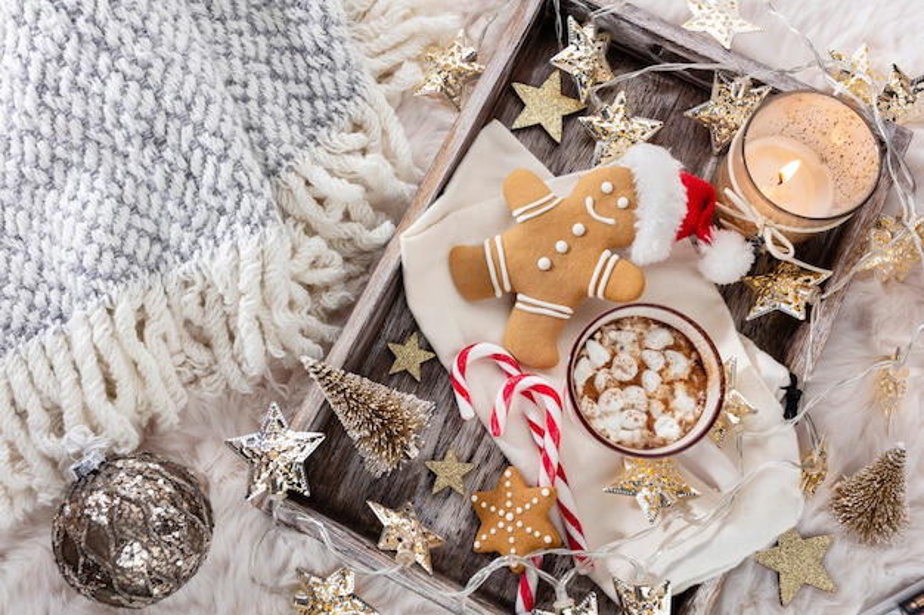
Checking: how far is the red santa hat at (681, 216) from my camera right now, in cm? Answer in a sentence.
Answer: From the viewpoint of this photo, the red santa hat at (681, 216) is 69.6 centimeters away.
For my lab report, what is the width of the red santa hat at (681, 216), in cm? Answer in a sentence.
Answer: The physical width of the red santa hat at (681, 216) comes out to 5.6 centimeters.
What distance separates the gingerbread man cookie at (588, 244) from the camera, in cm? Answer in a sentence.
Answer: The estimated depth of the gingerbread man cookie at (588, 244) from the camera is 70.3 centimeters.
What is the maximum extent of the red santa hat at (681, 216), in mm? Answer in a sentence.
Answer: The estimated length of the red santa hat at (681, 216) is 87 millimeters.
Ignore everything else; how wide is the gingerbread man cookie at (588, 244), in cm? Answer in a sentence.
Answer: A grasp on the gingerbread man cookie at (588, 244) requires a jaw opening of about 8.2 centimeters.
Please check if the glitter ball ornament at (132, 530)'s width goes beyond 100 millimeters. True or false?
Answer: false
